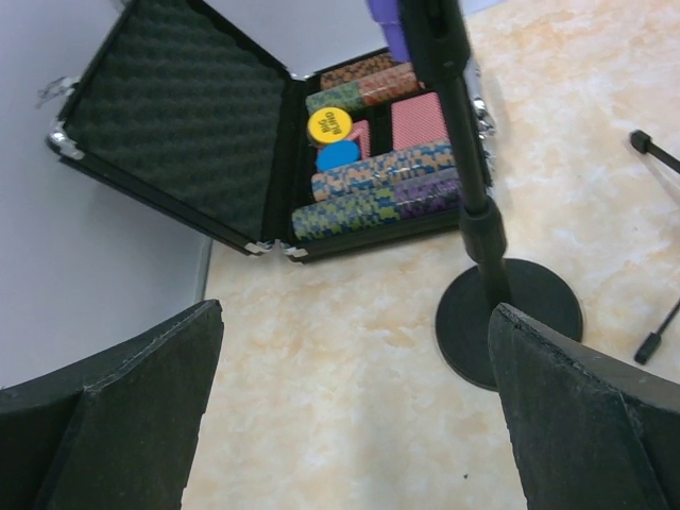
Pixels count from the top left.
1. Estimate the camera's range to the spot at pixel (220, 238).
Roughly 43.8 cm.
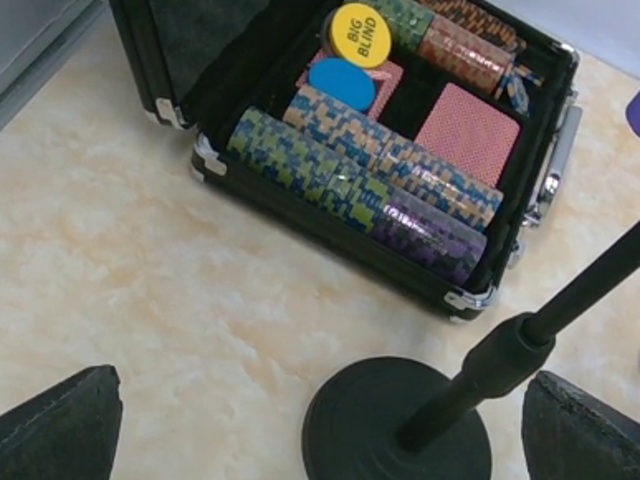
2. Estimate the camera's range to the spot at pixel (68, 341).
Roughly 38.1 cm.
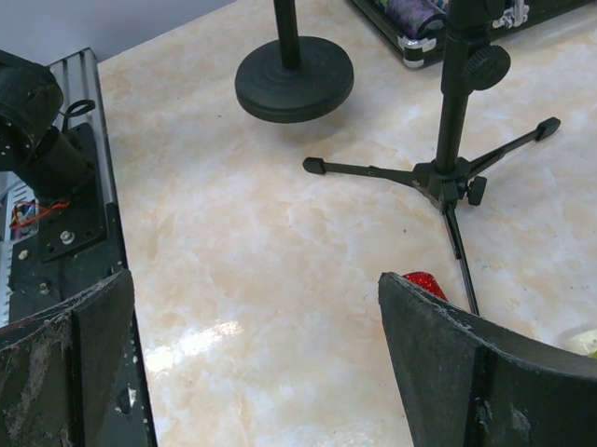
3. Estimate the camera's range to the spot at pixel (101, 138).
Roughly 48.1 cm.
